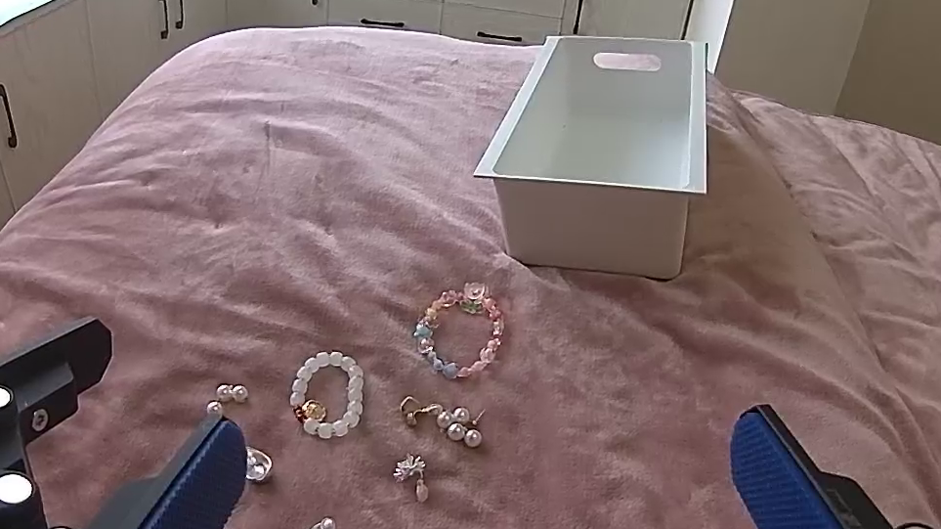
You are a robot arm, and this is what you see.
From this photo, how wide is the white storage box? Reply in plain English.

The real-world width of the white storage box is close to 7.2 inches.

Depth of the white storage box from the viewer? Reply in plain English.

The range from the camera to the white storage box is 25.8 inches.

